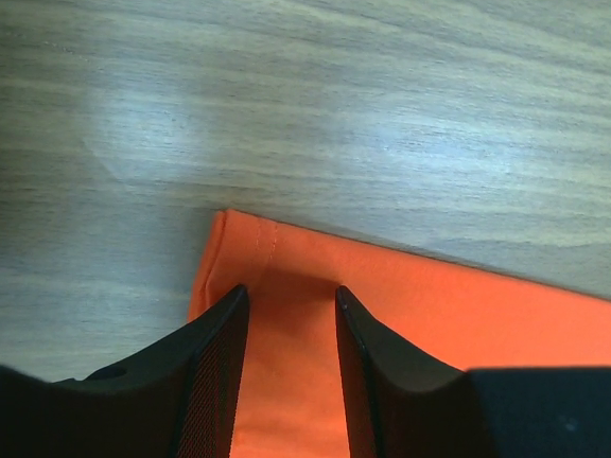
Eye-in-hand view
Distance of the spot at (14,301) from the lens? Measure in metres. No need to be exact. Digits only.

0.14

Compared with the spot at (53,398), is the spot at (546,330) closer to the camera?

Nope

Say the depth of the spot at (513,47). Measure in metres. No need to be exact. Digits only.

0.15

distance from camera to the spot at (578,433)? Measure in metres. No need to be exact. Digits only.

0.03

